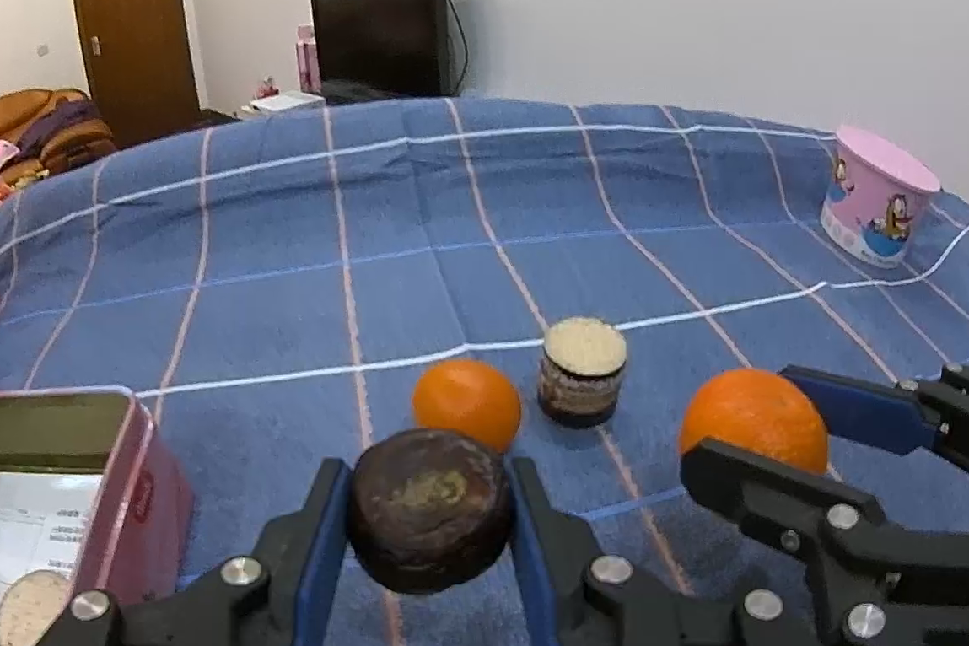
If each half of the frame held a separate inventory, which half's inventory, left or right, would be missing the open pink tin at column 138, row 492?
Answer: right
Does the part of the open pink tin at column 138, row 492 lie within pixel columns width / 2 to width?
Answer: no
